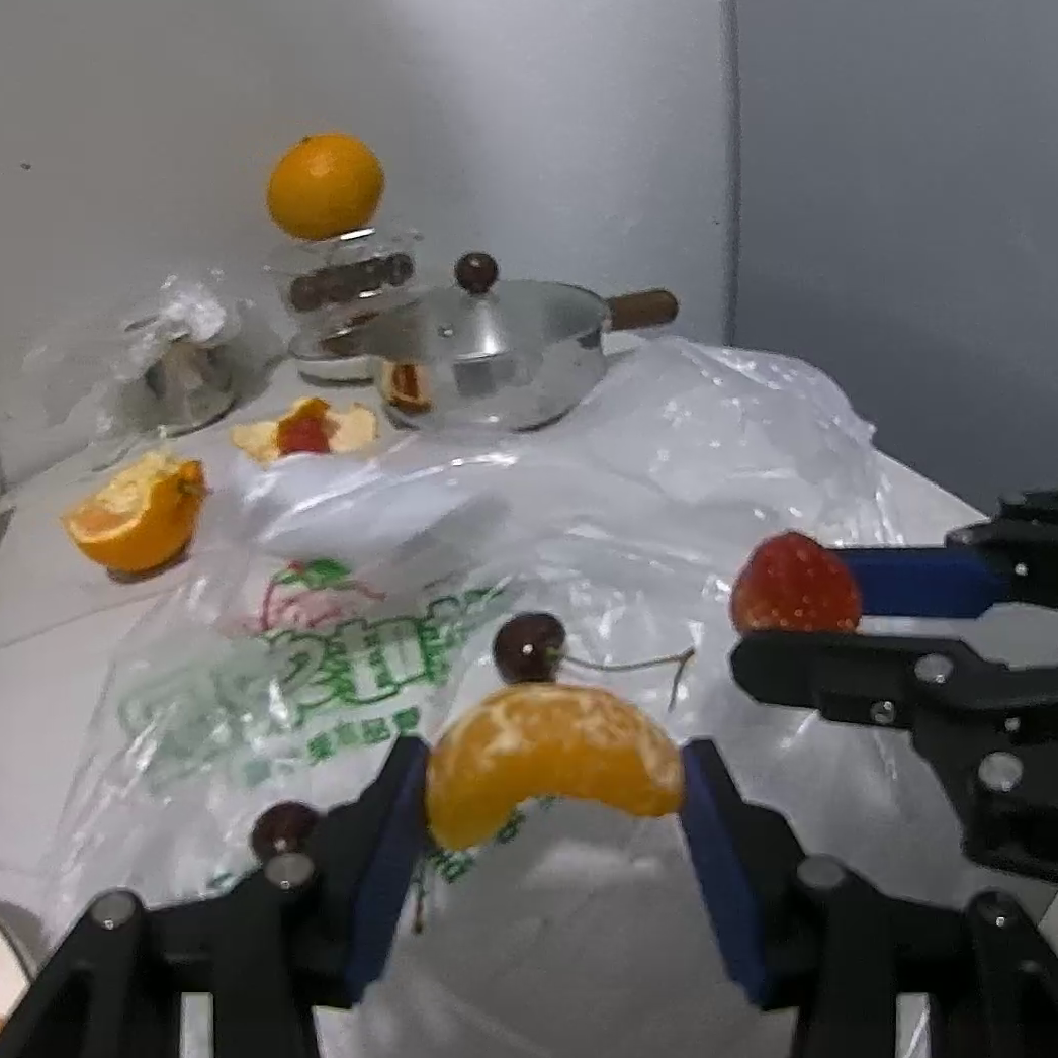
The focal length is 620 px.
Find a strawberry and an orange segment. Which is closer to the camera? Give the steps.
Strawberry: pixel (793, 583), depth ≈ 12.8 cm
Orange segment: pixel (540, 738), depth ≈ 10.4 cm
Depths: 10.4 < 12.8
Closer to the camera: orange segment
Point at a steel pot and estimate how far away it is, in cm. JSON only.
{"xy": [512, 354], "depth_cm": 34.3}
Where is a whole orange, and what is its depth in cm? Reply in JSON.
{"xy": [327, 185], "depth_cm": 36.0}
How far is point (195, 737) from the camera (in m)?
0.199
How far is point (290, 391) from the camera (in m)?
0.490
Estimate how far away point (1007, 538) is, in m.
0.119
